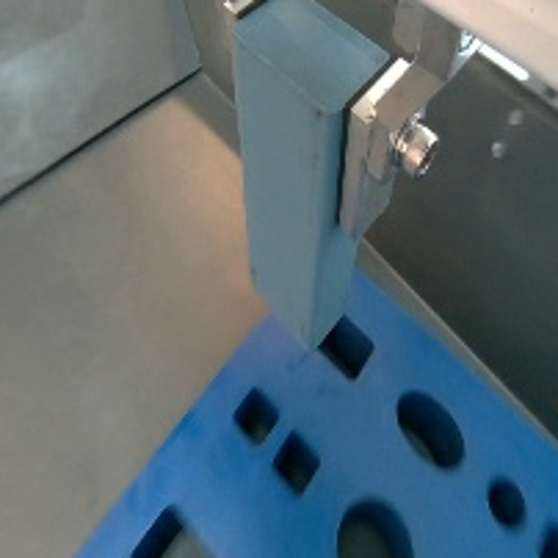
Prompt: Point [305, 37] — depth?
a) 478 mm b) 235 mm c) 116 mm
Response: c

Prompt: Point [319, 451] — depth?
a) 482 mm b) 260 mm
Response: b

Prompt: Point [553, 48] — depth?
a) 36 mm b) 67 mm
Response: b

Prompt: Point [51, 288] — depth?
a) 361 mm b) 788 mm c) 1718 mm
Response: a

